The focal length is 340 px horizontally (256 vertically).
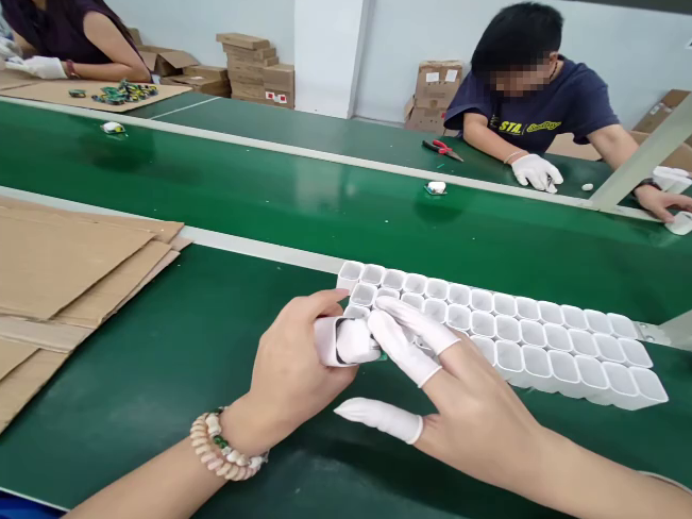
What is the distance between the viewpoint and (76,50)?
107.1cm

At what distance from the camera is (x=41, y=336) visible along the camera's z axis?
347mm

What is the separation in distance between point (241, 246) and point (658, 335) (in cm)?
59.5

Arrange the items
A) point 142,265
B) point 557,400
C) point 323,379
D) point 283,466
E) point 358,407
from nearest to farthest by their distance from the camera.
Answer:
1. point 358,407
2. point 323,379
3. point 283,466
4. point 557,400
5. point 142,265

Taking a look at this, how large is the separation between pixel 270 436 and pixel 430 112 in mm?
2991

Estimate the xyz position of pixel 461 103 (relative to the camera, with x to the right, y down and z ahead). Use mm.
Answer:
(341, -611, 990)

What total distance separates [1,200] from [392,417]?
2.225 ft

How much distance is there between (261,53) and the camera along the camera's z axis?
9.177 ft

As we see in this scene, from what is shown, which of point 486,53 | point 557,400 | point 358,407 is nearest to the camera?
point 358,407

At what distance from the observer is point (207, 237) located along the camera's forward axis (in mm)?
510

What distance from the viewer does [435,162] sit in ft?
2.818

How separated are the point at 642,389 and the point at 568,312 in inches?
4.65

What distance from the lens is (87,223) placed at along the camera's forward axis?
1.555 feet

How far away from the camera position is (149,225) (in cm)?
50.3

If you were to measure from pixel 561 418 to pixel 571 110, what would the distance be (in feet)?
3.390

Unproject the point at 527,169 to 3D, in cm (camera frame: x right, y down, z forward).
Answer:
(43.0, -28.3, 79.3)

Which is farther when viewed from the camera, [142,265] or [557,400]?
[142,265]

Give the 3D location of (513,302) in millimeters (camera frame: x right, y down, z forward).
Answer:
(207, 70, 414)

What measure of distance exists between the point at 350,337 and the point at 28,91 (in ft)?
4.211

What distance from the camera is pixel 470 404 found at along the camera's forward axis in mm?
176

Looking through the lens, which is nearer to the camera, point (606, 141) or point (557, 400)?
point (557, 400)

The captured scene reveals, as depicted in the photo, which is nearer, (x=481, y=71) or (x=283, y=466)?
(x=283, y=466)

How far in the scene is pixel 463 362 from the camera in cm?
19.6
